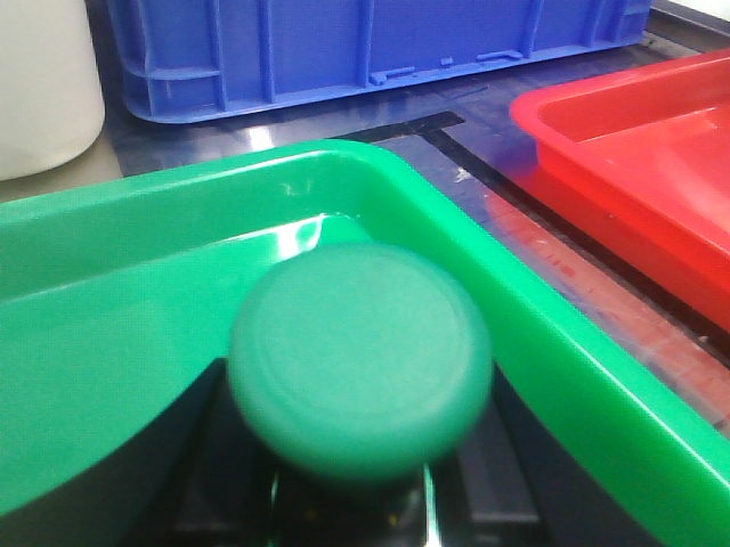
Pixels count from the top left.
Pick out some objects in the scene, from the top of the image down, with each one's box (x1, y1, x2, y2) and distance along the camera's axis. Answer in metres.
- blue plastic crate: [108, 0, 651, 123]; 0.306 m
- white cylindrical container: [0, 0, 104, 180]; 0.266 m
- red plastic tray: [512, 49, 730, 330]; 0.323 m
- green plastic tray: [0, 141, 730, 545]; 0.220 m

